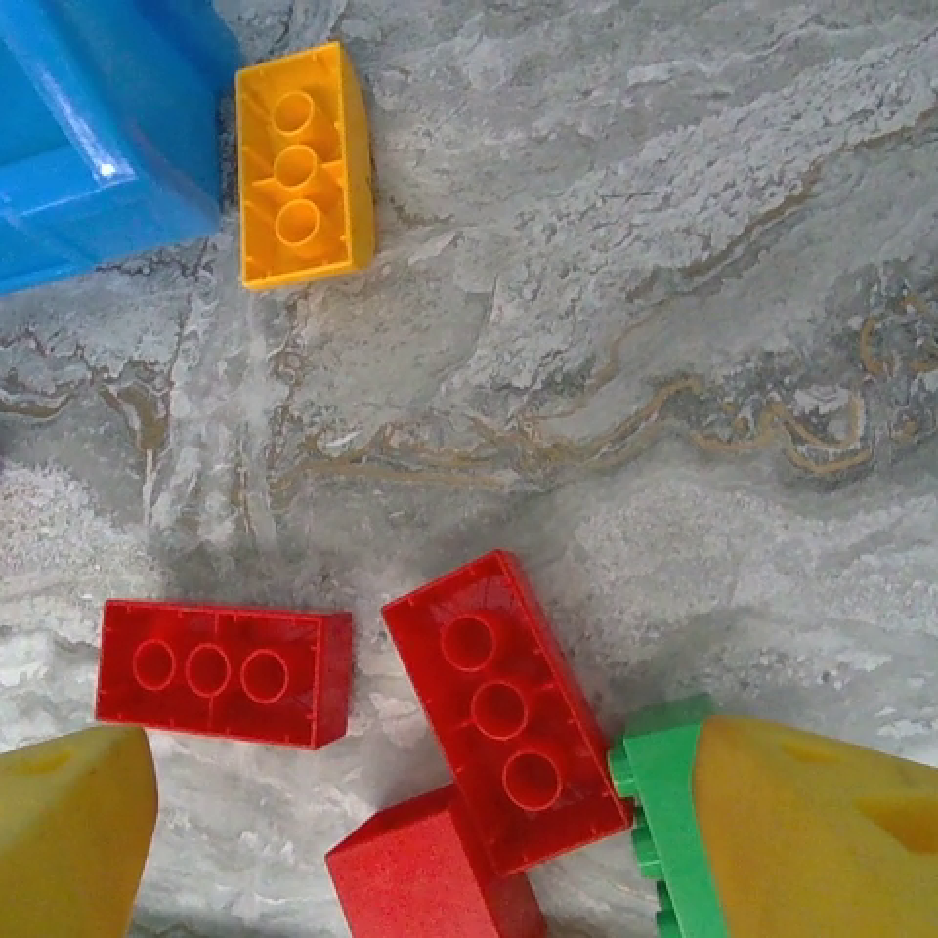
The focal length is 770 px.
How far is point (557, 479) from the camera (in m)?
0.192
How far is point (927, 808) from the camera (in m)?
0.071
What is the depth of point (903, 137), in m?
0.177
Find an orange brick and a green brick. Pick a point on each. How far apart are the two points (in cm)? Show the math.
Orange brick: at (305, 167), depth ≈ 20.7 cm
Green brick: at (657, 819), depth ≈ 14.6 cm
Gap in the image plane ≈ 16.8 cm
Depth gap = 20.7 - 14.6 = 6.1 cm
Distance = √(gap in the image plane² + depth gap²) = √(16.8² + 6.1²) = 17.9 cm
